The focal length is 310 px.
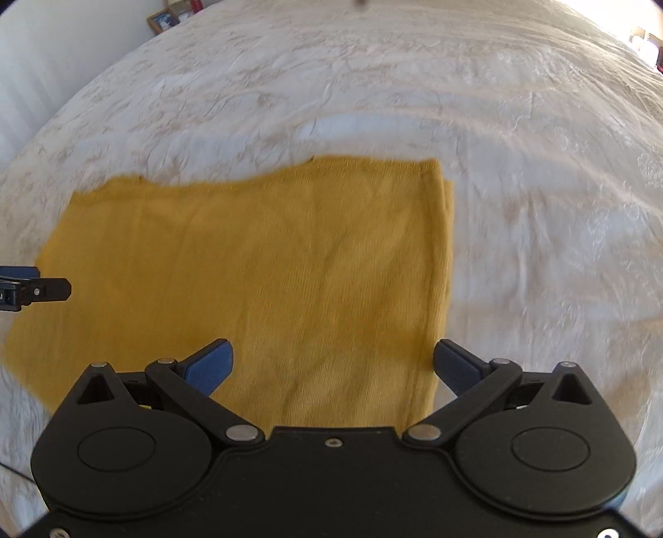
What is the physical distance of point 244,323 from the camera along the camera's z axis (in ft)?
0.575

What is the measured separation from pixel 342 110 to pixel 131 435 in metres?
0.304

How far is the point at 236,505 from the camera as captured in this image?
0.037 meters

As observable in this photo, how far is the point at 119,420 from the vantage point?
51 millimetres

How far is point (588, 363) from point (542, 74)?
1.404 feet

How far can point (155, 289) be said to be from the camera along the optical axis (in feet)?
0.655

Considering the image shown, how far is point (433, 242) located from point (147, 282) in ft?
0.673

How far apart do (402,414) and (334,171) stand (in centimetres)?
17.1

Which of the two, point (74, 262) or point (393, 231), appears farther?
point (74, 262)

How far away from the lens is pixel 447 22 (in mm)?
474

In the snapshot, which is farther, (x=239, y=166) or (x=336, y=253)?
(x=239, y=166)

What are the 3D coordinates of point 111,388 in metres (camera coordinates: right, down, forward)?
(-0.060, 0.032, 0.063)

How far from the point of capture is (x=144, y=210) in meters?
0.252

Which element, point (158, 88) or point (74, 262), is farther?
point (158, 88)

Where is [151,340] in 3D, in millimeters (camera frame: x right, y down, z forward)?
(-123, 48, 177)

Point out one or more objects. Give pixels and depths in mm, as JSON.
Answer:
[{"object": "bedspread", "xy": [518, 186], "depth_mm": 204}]

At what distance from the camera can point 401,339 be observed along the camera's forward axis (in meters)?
0.159

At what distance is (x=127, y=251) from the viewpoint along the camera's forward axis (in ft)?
0.741
